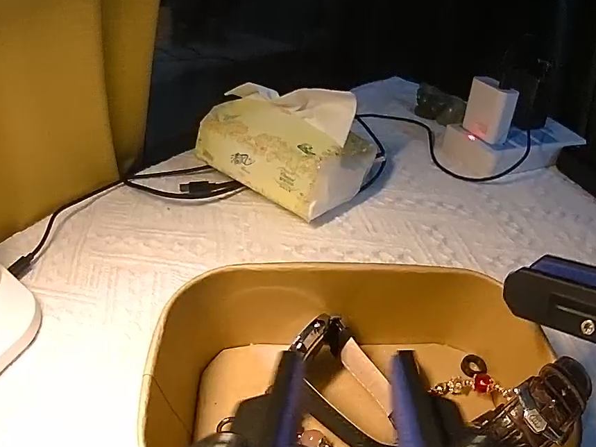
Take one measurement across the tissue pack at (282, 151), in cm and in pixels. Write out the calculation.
True size: about 8.7 cm
Opposite edges: (259, 192), (318, 89)
Size in pixels = sqrt((318 - 259)^2 + (192 - 89)^2) = 119 px
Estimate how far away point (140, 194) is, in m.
0.318
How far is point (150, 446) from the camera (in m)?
0.121
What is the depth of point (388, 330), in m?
0.219
